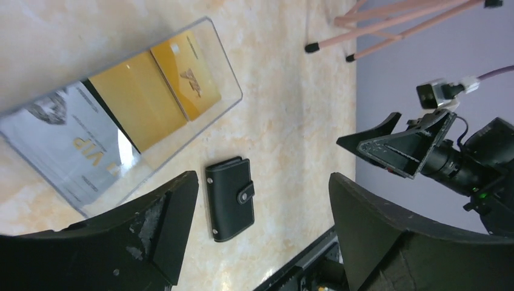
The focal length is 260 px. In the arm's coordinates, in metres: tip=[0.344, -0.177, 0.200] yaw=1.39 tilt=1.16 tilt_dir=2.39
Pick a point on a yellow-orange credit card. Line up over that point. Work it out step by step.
Yellow-orange credit card: at (177, 54)
Where the gripper would land: (133, 167)
Error right in the picture ≈ 0.038 m
Error up in the picture ≈ 0.116 m
Picture right, in the arm's axes = (cos(yaw), sin(yaw)) = (cos(1.39), sin(1.39)) = (0.180, 0.984)
Picture up, in the arm's axes = (-sin(yaw), cos(yaw)) = (-0.984, 0.180)
Move = error right × picture right + error up × picture up = 0.038 × (0.180, 0.984) + 0.116 × (-0.984, 0.180) = (-0.107, 0.058) m
Goal = tip + move = (0.344, -0.177) + (-0.107, 0.058) = (0.237, -0.119) m
Distance to move = √((-0.107)² + 0.058²) = 0.122 m
Lined up before moving (within 0.02 m)? 0.122 ≥ 0.02, so no
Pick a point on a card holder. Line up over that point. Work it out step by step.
Card holder: at (231, 191)
Where the gripper would land: (133, 167)
Error right in the picture ≈ 0.143 m
Error up in the picture ≈ -0.042 m
Picture right, in the arm's axes = (cos(yaw), sin(yaw)) = (cos(1.39), sin(1.39)) = (0.180, 0.984)
Picture up, in the arm's axes = (-sin(yaw), cos(yaw)) = (-0.984, 0.180)
Move = error right × picture right + error up × picture up = 0.143 × (0.180, 0.984) + (-0.042) × (-0.984, 0.180) = (0.067, 0.133) m
Goal = tip + move = (0.344, -0.177) + (0.067, 0.133) = (0.411, -0.044) m
Distance to move = √(0.067² + 0.133²) = 0.149 m
Lined up before moving (within 0.02 m)? 0.149 ≥ 0.02, so no
